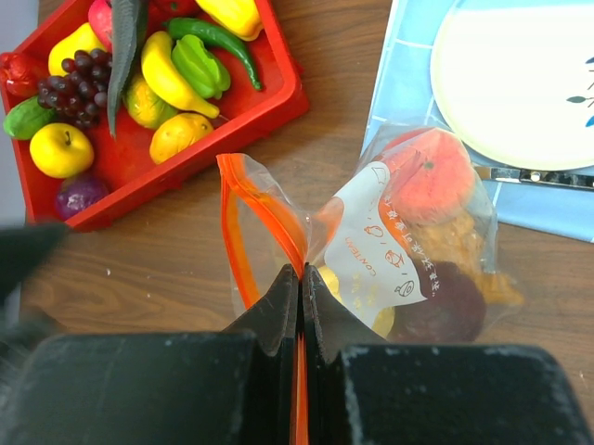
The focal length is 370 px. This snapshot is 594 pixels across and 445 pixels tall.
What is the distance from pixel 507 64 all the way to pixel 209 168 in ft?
1.162

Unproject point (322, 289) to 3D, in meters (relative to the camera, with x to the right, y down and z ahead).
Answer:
(0.006, 0.019, 0.115)

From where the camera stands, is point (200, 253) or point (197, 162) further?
point (200, 253)

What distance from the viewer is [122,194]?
0.435m

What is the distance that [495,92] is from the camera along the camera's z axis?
339 millimetres

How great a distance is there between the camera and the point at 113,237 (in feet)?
1.814

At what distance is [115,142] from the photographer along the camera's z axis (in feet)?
1.780

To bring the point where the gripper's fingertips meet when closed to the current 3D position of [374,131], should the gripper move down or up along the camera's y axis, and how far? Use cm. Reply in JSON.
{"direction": "up", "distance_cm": 12.1}

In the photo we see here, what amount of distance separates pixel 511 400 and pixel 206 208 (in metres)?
0.478

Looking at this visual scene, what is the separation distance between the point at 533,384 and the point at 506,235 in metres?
0.355

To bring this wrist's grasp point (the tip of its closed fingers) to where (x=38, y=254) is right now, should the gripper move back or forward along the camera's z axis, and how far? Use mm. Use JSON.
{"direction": "forward", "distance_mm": 33}

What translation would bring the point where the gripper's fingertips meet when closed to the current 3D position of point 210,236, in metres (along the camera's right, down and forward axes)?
(-0.122, -0.007, 0.331)

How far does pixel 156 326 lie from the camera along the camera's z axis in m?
0.517

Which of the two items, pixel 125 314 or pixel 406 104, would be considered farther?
pixel 125 314

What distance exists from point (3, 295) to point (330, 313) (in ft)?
0.600

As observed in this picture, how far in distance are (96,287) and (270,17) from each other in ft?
1.541

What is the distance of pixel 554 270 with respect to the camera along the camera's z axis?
32.6 cm

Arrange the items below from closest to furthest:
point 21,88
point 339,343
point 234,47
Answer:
point 339,343
point 234,47
point 21,88

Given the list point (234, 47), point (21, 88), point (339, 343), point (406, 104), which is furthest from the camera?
point (21, 88)

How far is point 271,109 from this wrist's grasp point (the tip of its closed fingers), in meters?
0.250

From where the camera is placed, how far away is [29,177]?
1.696ft

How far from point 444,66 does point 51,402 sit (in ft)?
1.319

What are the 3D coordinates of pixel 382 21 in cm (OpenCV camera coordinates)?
(8.5, -22.4, 39.2)

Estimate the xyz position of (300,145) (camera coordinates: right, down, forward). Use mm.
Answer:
(-5, -98, 429)

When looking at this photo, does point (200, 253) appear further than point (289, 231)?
Yes

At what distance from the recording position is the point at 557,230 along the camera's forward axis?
12.63 inches

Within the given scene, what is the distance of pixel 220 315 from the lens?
47.2cm
